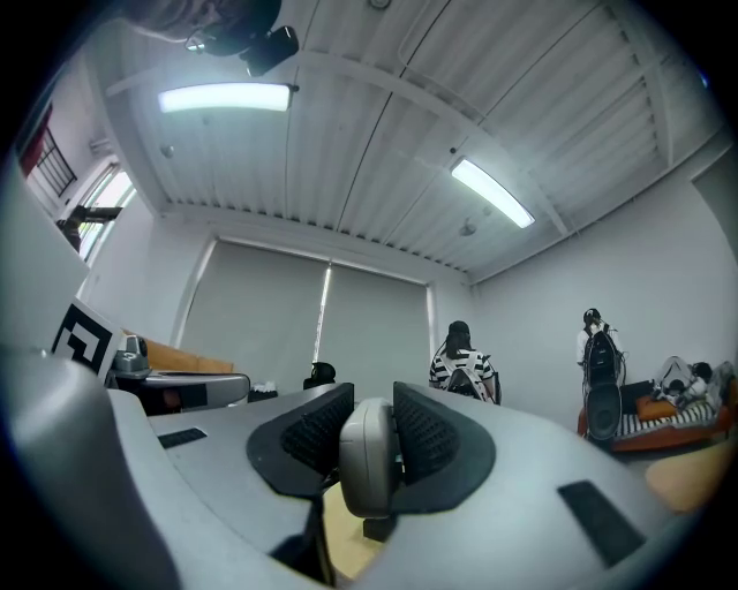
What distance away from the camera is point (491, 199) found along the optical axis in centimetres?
168.9

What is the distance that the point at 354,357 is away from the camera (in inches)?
119.00

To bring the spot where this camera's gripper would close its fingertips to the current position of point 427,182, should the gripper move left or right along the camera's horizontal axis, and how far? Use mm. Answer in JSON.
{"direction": "right", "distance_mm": 743}

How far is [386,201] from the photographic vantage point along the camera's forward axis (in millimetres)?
2449

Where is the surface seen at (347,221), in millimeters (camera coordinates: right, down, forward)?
(-442, -1361, 2915)

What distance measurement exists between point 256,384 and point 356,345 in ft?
5.827

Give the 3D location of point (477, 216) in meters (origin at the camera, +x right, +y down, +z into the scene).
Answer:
(1.727, -1.377, 2.493)

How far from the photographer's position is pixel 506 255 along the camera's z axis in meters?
3.273

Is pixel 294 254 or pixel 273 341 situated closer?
pixel 273 341

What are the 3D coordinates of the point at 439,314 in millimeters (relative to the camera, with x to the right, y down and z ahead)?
(1447, 313, 3667)

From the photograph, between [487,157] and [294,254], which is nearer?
[487,157]

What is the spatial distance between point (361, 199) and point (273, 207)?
1528 mm

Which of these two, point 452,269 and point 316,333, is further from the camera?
point 452,269

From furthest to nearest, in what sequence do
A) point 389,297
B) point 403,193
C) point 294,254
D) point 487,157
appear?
point 389,297
point 294,254
point 403,193
point 487,157

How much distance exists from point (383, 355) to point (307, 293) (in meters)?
1.811

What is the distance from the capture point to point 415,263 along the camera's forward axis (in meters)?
3.706

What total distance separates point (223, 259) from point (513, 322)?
591.6cm

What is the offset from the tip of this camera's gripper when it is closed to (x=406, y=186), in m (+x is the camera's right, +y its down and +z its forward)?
(0.470, -1.624, 2.062)

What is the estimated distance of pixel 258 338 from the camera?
8.276ft

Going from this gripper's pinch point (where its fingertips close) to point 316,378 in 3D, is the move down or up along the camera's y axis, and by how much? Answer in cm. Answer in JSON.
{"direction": "down", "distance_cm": 79.1}

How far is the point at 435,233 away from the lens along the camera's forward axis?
3.022m

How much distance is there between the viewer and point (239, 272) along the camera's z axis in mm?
2658

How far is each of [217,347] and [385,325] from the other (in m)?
2.986

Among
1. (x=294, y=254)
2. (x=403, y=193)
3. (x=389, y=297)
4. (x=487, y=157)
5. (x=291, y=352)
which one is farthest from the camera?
(x=389, y=297)

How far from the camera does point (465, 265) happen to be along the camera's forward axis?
154.06 inches

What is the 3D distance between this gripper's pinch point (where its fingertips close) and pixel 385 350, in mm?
3313

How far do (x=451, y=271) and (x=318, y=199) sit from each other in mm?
3319
